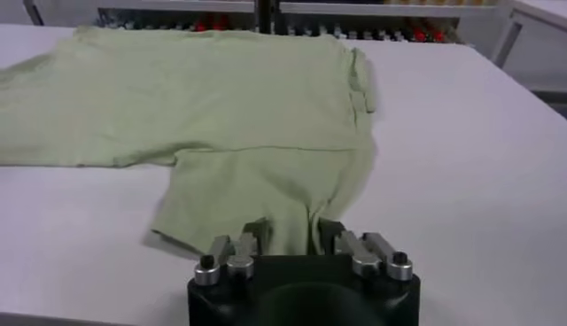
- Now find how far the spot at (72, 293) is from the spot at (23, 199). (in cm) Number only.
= 12.0
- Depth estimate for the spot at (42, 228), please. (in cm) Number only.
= 24.0
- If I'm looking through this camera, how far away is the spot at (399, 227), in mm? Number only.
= 250
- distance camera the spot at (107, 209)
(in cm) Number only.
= 25.6
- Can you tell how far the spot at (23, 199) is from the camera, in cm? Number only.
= 26.1
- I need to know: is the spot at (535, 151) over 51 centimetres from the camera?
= no
